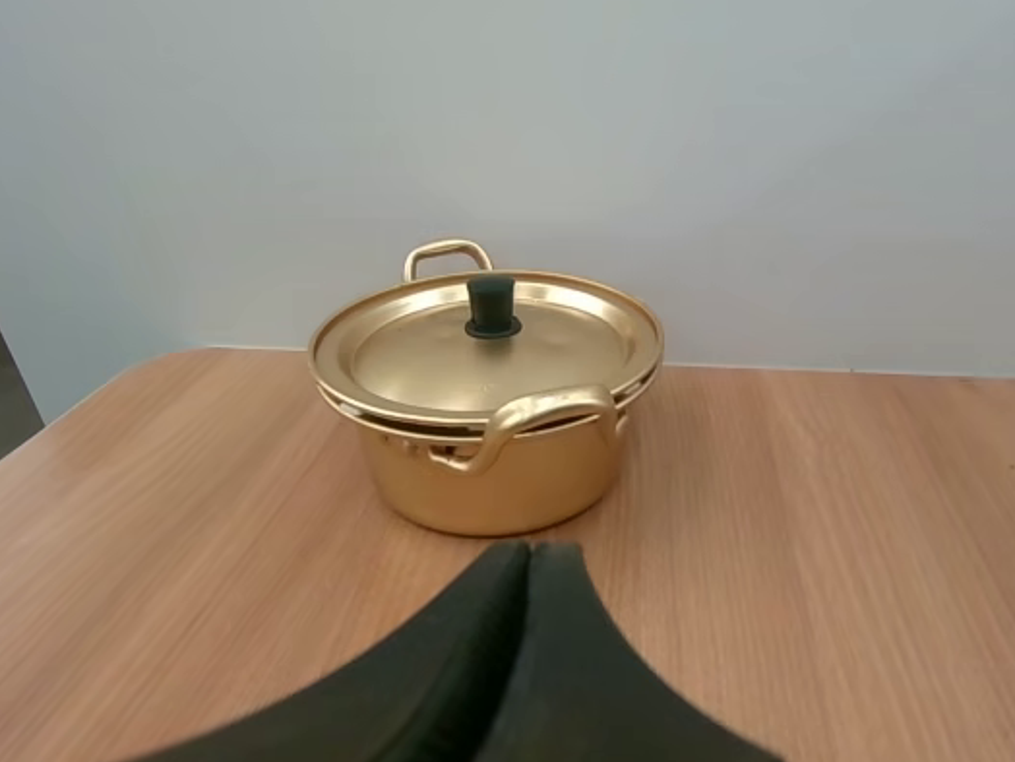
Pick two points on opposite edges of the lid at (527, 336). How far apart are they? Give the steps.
Actual size ~ 16.9 cm
Edge pixels: (319, 329), (661, 341)
Size in the image = sqrt((661 - 319)**2 + (341 - 329)**2) = 342 px
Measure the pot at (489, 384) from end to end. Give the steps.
Actual size ~ 15.7 cm
Edge pixels: (311, 339), (624, 441)
Size in the image = sqrt((624 - 311)**2 + (441 - 339)**2) = 329 px
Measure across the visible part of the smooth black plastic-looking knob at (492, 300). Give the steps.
Actual size ~ 2.9 cm
Edge pixels: (492, 276), (492, 338)
Size in the image = 338 - 276 = 62 px
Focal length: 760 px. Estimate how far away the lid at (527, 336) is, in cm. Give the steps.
Distance from the camera = focal length * actual size / size in the image = 760 * 16.9 / 342 = 37.6 cm
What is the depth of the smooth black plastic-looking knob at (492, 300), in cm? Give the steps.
Distance from the camera = focal length * actual size / size in the image = 760 * 2.9 / 62 = 35.5 cm
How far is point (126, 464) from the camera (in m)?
0.401
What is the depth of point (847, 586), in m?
0.325
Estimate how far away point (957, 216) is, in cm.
44.5
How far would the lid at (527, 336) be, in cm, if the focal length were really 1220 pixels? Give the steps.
Distance from the camera = focal length * actual size / size in the image = 1220 * 16.9 / 342 = 60.3 cm
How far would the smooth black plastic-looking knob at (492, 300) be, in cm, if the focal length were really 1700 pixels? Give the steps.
Distance from the camera = focal length * actual size / size in the image = 1700 * 2.9 / 62 = 79.5 cm
